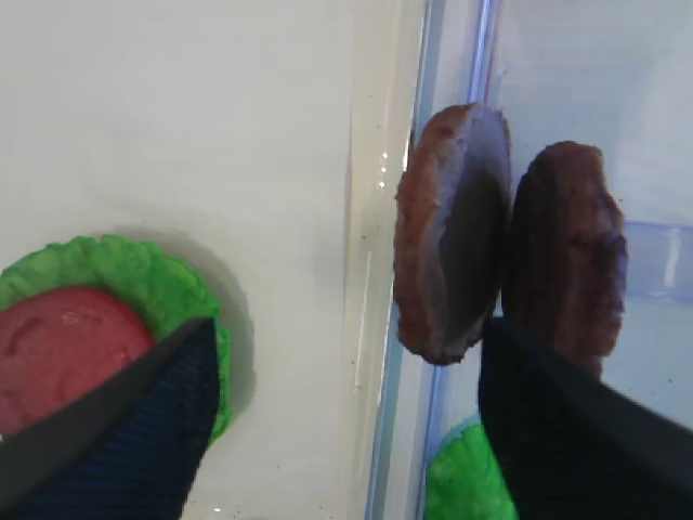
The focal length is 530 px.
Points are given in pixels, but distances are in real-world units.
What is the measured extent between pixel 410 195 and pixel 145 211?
14.4cm

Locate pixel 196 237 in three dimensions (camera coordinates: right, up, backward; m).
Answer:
(-0.072, 0.003, -0.247)

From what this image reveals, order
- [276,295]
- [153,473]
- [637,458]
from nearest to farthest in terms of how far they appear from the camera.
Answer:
[637,458] < [153,473] < [276,295]

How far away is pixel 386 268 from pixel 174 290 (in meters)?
0.09

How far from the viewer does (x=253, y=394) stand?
0.26 meters

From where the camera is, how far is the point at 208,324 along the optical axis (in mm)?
114

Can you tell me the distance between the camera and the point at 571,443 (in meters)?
0.08

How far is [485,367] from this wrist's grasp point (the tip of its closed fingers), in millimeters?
31

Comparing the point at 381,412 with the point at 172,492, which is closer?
the point at 172,492

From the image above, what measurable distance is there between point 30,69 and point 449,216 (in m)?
0.20

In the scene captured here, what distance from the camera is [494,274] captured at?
213 millimetres

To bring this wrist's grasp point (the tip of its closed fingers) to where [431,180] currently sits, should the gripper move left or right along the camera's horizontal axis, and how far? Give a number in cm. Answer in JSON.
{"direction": "right", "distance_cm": 2.5}

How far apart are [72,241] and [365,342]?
0.452 ft

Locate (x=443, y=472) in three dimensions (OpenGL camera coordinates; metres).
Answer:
(0.043, -0.104, -0.242)

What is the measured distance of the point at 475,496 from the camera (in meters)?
0.23

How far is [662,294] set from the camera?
0.776ft

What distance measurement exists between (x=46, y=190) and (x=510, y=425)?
233mm

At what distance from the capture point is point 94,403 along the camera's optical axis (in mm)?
81

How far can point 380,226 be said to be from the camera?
24.1 centimetres

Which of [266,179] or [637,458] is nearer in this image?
[637,458]

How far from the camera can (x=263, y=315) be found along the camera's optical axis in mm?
252

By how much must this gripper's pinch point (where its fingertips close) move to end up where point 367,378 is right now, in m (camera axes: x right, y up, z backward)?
(0.009, -0.040, -0.131)

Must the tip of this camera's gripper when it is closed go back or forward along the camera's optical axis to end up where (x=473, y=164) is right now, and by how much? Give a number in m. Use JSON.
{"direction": "forward", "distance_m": 0.052}

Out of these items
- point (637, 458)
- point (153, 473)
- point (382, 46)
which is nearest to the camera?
point (637, 458)

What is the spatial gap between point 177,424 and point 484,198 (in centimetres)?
13.2

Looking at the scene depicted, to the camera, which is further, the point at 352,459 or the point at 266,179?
the point at 352,459

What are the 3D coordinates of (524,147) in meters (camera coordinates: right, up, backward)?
(0.076, 0.042, -0.231)
